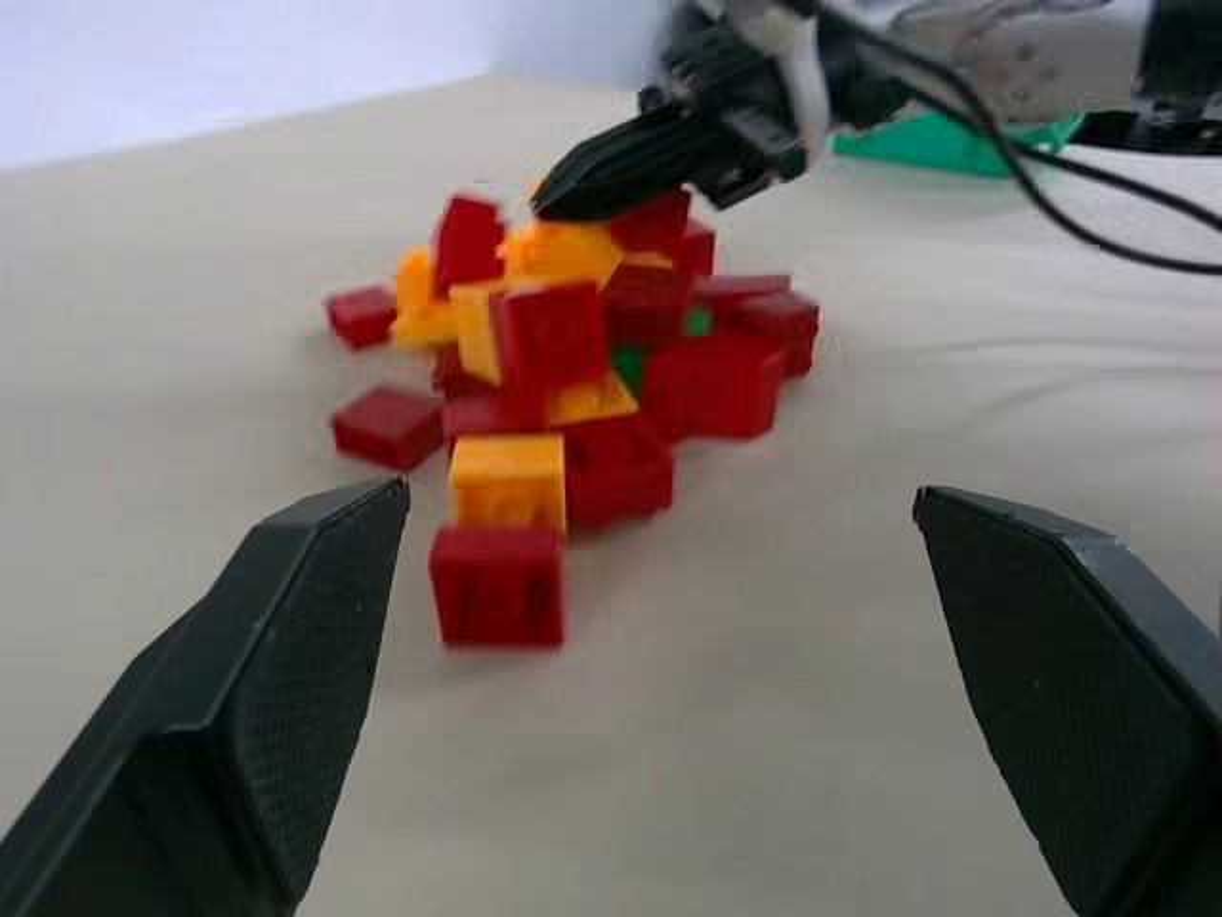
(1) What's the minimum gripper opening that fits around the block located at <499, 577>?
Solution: 1.2 inches
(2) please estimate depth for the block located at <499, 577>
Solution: 7.0 inches
